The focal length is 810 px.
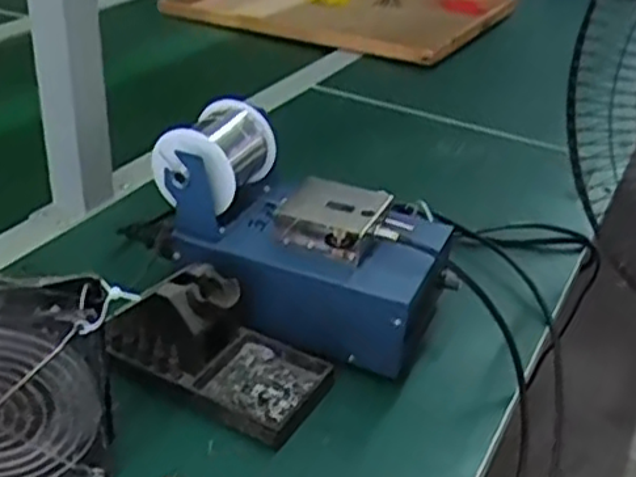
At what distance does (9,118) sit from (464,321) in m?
0.78

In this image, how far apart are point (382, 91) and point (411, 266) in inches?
23.87

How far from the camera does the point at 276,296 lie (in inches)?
22.12

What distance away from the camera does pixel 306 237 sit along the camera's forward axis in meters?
0.58

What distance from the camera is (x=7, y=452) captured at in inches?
17.10

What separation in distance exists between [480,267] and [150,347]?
32.3cm

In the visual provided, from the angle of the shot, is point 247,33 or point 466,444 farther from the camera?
point 247,33

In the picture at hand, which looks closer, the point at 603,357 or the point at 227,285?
the point at 227,285

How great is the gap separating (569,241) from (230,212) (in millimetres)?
327

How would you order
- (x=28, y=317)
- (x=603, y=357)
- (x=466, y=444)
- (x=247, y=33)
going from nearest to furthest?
(x=28, y=317)
(x=466, y=444)
(x=247, y=33)
(x=603, y=357)

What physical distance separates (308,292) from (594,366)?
1243 mm

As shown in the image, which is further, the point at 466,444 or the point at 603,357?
the point at 603,357

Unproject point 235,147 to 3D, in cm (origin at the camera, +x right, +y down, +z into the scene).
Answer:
(-5.9, -6.5, 57.9)

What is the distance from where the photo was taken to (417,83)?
1076 millimetres

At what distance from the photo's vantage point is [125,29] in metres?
1.35

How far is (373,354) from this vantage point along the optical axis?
551mm

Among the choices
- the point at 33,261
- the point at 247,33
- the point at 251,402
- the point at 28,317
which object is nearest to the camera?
the point at 28,317

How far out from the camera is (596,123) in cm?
64.7

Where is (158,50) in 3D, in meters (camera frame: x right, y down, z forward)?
(-0.269, -0.316, 1.355)

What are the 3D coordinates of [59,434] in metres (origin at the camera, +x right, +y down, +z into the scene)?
(-0.139, 0.105, 0.434)

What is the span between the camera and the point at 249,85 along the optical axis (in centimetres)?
134.4

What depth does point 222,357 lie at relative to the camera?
548mm
